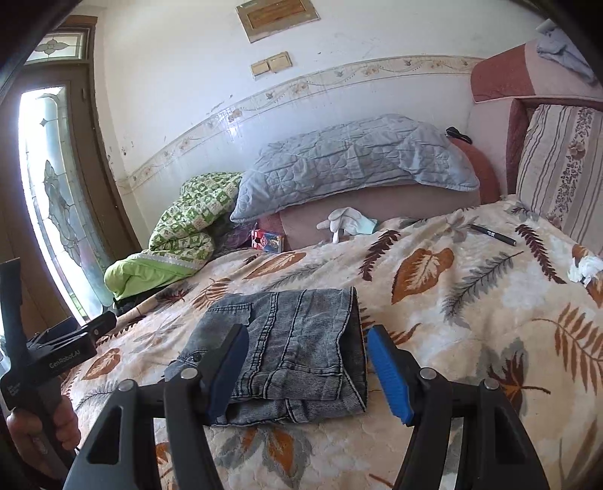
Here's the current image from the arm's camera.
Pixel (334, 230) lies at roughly 630 mm from the camera.
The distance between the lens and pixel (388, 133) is 484 mm.
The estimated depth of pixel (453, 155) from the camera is 449 mm.
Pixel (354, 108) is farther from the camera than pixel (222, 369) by 658 mm.
